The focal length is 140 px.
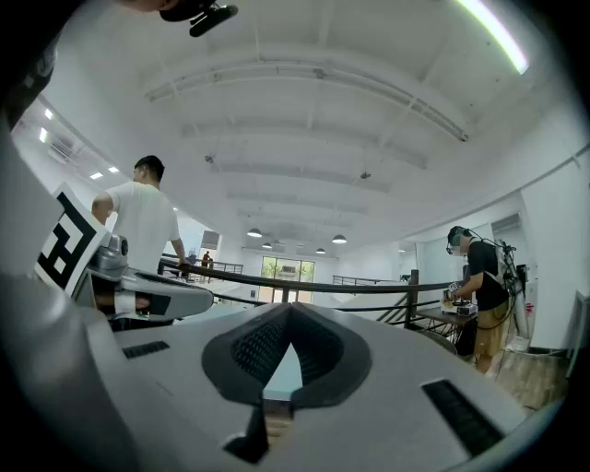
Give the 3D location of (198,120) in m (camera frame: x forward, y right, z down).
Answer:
(2.108, -2.044, -2.419)

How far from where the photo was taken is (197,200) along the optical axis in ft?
15.70

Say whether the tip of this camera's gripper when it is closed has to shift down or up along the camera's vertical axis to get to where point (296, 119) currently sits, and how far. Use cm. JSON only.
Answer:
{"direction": "up", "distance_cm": 225.0}

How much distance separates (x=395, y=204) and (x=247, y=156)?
171.68 inches

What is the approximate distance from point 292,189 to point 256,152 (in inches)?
69.04

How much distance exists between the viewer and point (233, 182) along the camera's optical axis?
4.30 meters

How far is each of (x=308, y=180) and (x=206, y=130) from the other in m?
2.95

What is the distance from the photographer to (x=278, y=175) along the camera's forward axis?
387.4 centimetres

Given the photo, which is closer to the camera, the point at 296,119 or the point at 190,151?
the point at 296,119

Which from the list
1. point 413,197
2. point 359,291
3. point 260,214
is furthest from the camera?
point 260,214

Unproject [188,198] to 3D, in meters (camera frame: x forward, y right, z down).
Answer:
(4.508, -4.081, -1.359)

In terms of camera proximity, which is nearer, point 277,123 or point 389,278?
point 277,123

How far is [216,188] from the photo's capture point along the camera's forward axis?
4.49 metres

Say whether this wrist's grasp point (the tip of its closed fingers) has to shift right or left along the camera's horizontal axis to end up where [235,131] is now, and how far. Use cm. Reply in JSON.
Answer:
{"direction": "left", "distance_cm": 125.1}

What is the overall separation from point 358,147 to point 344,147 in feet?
0.99

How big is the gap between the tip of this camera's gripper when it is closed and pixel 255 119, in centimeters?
324.7

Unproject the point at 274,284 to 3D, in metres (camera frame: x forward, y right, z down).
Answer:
(1.232, -0.191, 0.463)

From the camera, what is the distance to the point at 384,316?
265.1 cm

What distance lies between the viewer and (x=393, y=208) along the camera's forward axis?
143.41 inches

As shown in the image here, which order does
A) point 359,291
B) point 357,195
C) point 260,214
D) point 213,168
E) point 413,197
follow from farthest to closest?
point 260,214
point 357,195
point 213,168
point 413,197
point 359,291

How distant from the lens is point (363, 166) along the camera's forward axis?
314.8 cm

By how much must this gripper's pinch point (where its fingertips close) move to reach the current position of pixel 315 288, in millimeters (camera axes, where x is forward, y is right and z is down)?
(1123, 198, 446)

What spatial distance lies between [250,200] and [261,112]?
3.28 meters

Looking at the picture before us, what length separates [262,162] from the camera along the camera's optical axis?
3.49 m

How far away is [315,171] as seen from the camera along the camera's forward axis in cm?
368.5

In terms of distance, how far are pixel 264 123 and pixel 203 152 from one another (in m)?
1.90
